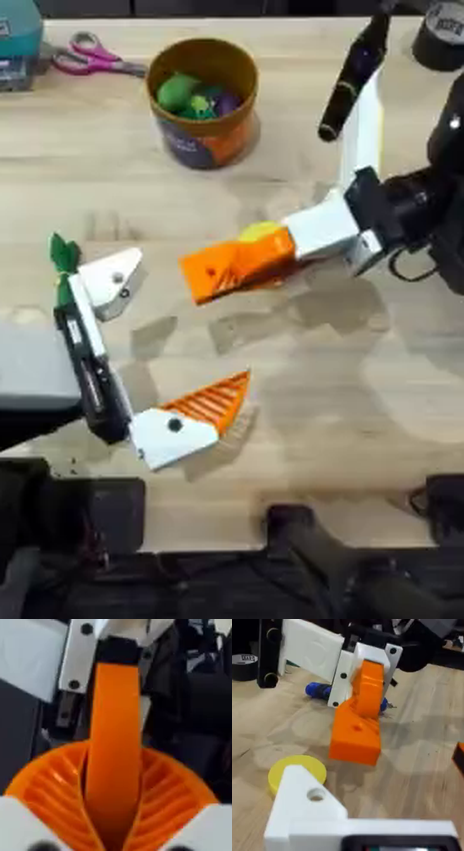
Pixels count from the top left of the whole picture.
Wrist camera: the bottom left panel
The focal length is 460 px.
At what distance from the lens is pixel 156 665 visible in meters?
0.375

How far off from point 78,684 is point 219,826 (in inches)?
7.48

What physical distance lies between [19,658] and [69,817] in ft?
0.694

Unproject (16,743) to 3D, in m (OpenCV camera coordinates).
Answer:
(-0.507, 0.045, 2.327)

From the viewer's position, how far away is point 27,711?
2.429m

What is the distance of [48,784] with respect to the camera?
6.53 inches

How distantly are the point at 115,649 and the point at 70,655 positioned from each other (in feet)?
0.101

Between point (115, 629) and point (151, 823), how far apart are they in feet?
0.504

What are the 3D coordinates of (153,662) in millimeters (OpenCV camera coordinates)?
(29, -56, 353)

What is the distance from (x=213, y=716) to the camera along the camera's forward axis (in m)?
0.449

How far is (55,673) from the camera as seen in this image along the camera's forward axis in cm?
33.3

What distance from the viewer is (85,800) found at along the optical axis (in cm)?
16.5

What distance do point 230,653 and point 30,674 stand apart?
26.8 centimetres

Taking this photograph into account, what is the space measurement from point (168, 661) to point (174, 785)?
0.249 m

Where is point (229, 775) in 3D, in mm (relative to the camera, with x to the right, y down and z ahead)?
(117, 42, 482)

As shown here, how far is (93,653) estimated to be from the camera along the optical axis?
0.984 ft

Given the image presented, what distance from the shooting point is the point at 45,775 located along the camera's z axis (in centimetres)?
16.8

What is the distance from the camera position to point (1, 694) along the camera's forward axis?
2448 mm
